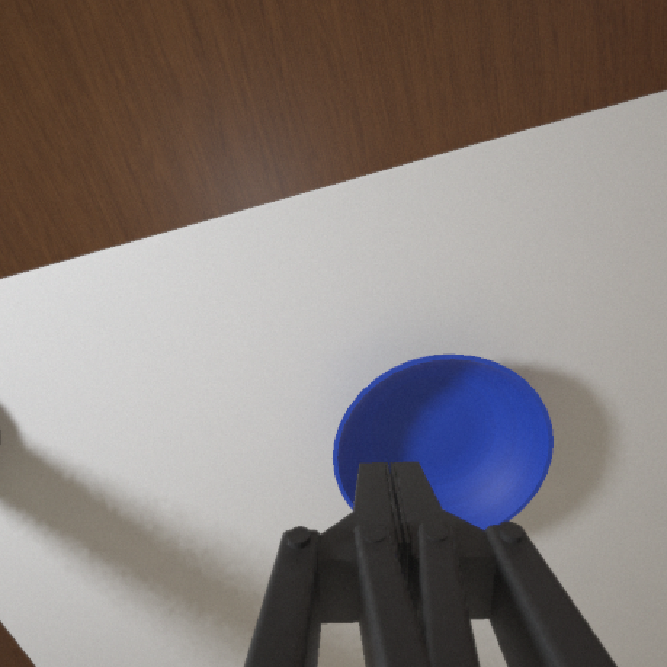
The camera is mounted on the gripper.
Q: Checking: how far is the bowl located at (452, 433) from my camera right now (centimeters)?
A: about 25.0 cm
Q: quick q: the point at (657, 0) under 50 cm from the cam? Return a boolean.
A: false
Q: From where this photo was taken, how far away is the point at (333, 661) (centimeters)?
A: about 32.1 cm
